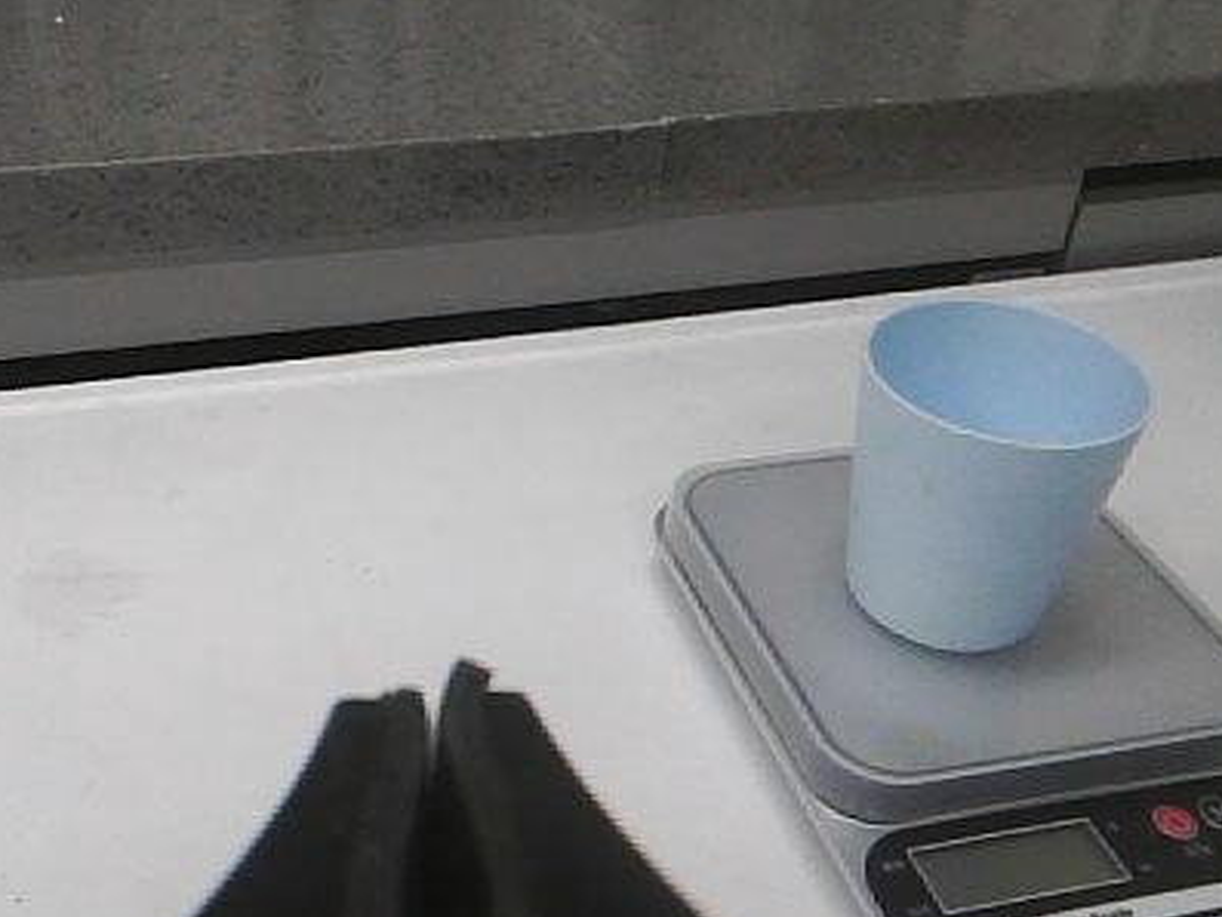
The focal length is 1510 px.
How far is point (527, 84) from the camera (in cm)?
63.7
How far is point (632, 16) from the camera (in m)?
0.709
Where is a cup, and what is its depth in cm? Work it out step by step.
Location: (1011, 392)
Opposite edges: (884, 627), (1042, 310)
Size in the image = √((1042 - 884)² + (627 - 310)²) = 354 px
Actual size ≈ 10.2 cm
Distance = focal length · actual size / size in the image = 1510 · 10.2 / 354 = 43.5 cm
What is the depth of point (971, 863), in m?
0.399
